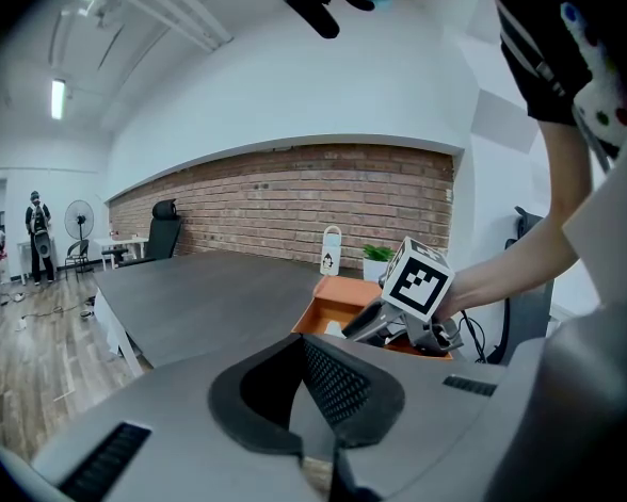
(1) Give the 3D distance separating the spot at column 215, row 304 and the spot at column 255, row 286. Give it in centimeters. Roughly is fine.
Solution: about 17 centimeters
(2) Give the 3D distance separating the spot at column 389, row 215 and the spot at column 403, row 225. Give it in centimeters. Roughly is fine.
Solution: about 9 centimeters
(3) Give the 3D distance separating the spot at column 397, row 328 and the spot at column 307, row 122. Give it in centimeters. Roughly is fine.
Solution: about 95 centimeters
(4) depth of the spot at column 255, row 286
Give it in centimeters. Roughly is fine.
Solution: about 52 centimeters
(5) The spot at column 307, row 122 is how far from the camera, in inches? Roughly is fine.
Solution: about 28 inches
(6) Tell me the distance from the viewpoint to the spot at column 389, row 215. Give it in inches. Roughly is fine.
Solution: about 32 inches
